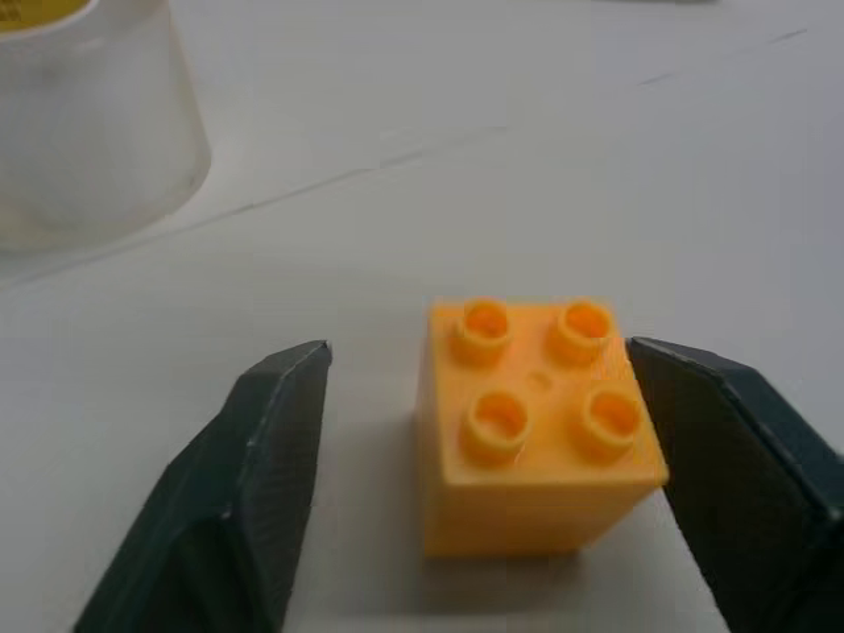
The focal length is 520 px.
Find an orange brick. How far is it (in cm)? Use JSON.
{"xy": [540, 425], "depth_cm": 7.6}
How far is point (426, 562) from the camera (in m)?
0.092
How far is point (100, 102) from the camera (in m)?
0.126
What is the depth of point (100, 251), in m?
0.142
